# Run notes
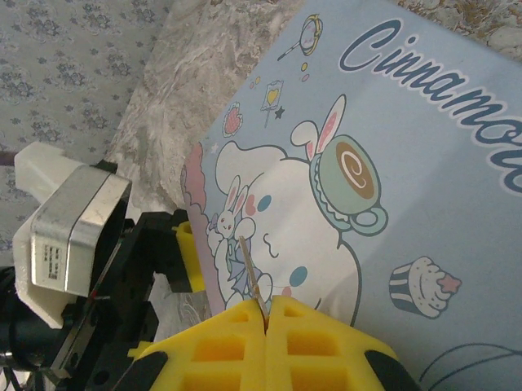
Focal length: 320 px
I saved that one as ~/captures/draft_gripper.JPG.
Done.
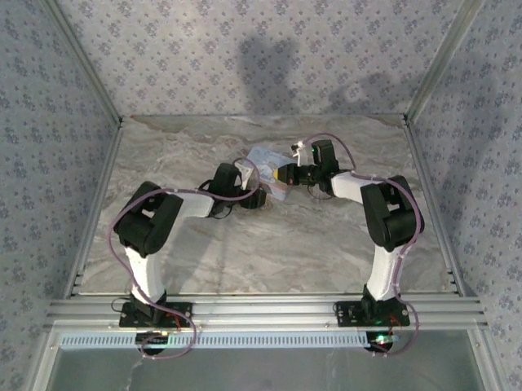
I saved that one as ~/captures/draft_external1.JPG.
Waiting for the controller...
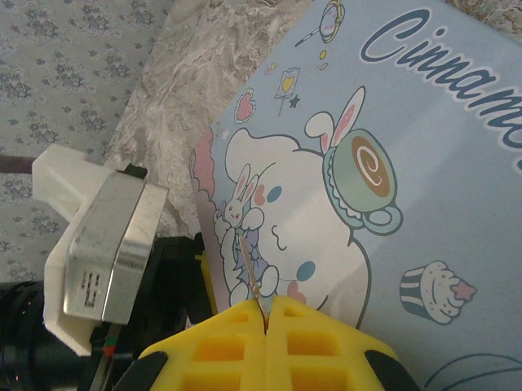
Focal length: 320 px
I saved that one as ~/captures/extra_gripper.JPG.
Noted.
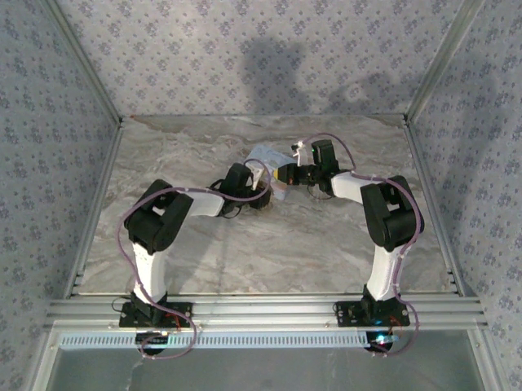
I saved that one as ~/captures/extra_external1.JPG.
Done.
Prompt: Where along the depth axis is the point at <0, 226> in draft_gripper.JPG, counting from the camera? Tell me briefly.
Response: The depth is 0.594 m.

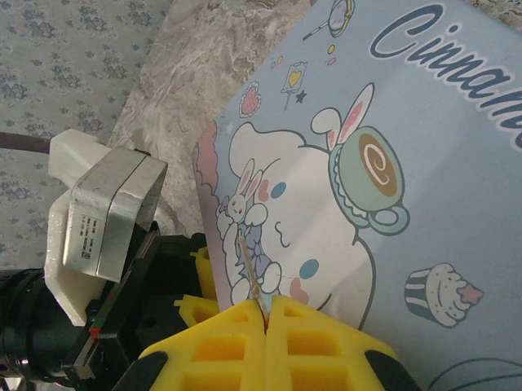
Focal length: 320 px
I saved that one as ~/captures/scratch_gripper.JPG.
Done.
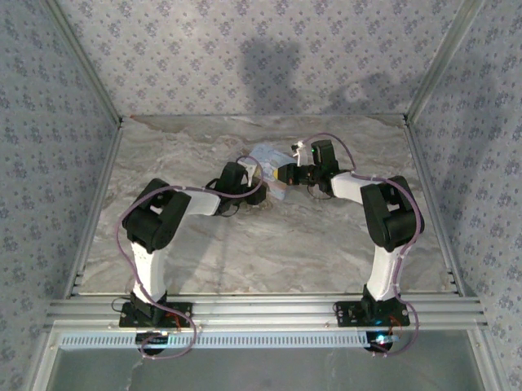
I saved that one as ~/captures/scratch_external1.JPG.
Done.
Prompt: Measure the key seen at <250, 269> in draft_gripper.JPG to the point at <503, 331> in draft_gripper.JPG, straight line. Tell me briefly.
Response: Roughly 0.076 m.

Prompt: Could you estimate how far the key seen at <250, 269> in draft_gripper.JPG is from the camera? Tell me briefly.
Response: The depth is 0.118 m.

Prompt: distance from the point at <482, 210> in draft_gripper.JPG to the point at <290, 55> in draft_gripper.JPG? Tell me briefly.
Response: Just about 0.103 m.

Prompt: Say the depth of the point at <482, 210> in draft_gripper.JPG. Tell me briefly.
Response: 0.072 m from the camera.

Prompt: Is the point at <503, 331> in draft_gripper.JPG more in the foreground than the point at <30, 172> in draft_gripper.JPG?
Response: Yes.

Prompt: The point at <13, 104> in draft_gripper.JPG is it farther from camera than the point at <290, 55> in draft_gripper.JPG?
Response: Yes.

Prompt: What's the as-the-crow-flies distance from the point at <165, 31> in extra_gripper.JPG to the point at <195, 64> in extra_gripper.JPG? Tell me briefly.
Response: It's about 0.205 m.

